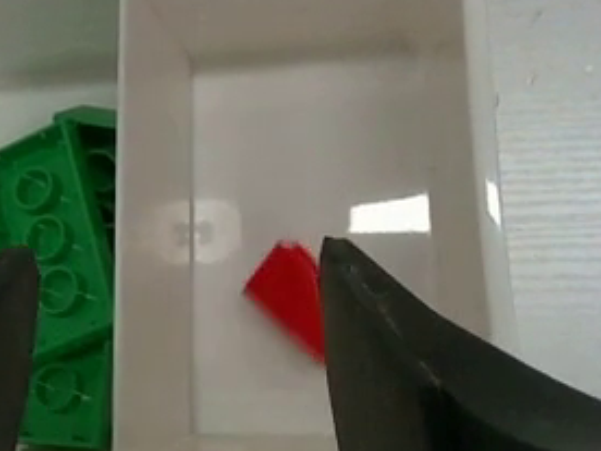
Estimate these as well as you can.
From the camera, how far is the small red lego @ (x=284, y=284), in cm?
Close to 26.0 cm.

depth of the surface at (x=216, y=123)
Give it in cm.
About 27.8 cm.

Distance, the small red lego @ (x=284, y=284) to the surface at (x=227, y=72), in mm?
Around 73 mm, point to point.

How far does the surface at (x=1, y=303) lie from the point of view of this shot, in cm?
Close to 12.2 cm.

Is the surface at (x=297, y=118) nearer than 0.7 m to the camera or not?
yes

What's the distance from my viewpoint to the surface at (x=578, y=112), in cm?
26.6 cm from the camera.

